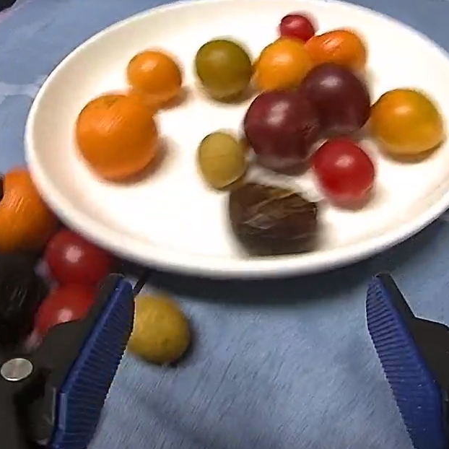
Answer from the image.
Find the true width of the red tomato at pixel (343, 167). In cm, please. Around 2.6 centimetres
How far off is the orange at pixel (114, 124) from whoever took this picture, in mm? Around 207 millimetres
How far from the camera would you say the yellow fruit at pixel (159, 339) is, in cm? Around 14.9 centimetres
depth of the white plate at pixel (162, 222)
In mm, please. Around 205 millimetres
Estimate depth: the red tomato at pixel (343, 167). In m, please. Around 0.194 metres
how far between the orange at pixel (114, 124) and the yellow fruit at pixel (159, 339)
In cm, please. Around 10.6 centimetres
